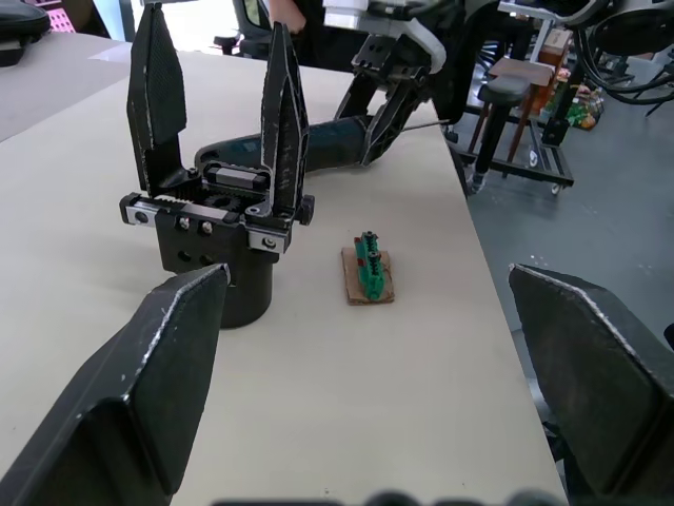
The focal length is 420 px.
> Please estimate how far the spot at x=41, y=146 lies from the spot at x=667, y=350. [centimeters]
42.1 cm
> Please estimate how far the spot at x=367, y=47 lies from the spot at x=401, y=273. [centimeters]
19.6 cm
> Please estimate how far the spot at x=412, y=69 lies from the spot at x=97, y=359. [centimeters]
32.2 cm
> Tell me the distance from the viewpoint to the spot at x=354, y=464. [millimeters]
163 mm
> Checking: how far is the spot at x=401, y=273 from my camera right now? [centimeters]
26.5 cm
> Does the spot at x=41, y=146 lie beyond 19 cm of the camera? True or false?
true
